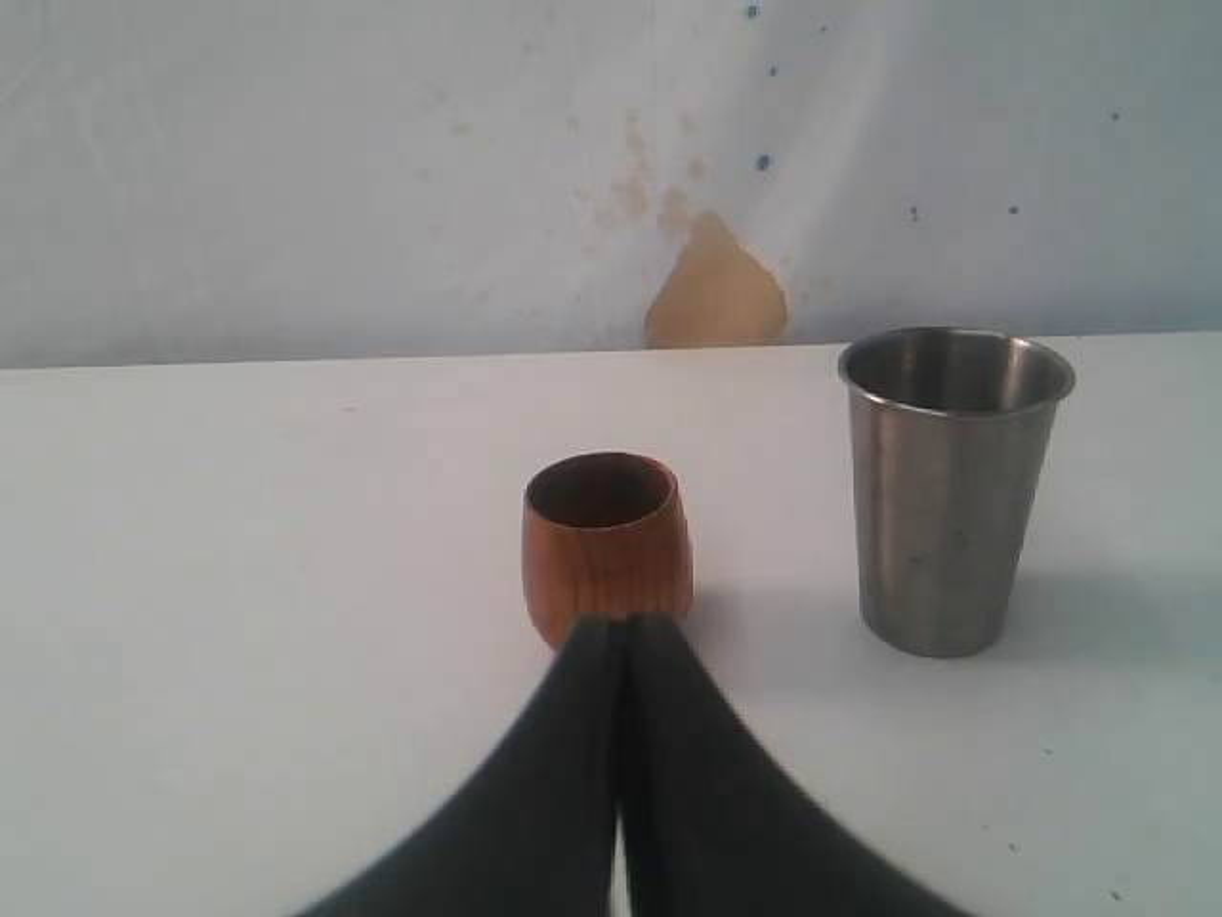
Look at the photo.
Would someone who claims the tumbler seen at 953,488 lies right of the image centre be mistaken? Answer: no
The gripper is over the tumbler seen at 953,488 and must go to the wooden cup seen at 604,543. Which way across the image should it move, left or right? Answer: left
